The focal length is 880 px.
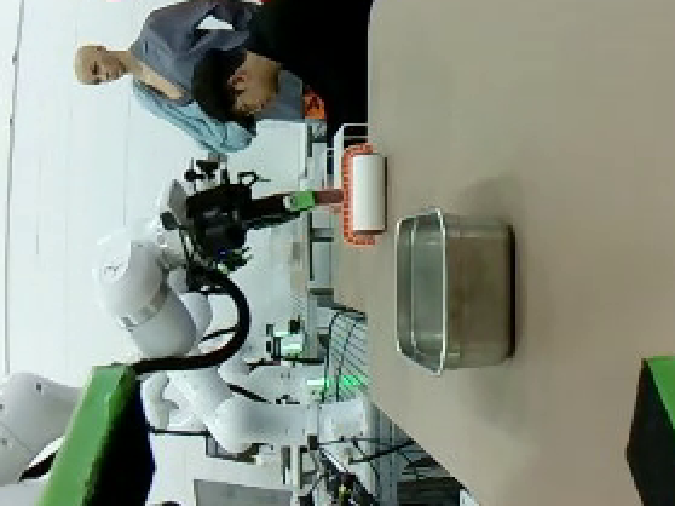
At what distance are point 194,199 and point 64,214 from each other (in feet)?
12.26

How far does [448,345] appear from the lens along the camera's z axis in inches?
24.28

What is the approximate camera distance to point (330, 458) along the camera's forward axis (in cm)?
222.6

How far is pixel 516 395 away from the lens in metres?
0.64

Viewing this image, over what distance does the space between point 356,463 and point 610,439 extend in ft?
5.76

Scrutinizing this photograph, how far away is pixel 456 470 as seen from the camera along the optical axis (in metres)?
0.79

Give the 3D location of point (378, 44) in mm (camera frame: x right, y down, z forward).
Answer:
(56, -291, 1203)

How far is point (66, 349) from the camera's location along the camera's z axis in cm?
475.7

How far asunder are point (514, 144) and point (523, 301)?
118mm

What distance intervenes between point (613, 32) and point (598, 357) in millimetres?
189

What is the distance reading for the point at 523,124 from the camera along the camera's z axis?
2.023 feet

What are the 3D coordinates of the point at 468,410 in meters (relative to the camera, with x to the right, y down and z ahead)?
(0.113, 0.140, 0.759)

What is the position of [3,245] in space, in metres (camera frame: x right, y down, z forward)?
(-1.856, -0.009, 4.641)

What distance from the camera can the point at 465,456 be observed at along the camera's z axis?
76.8 cm

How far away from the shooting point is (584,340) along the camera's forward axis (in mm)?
515

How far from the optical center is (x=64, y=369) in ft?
15.63
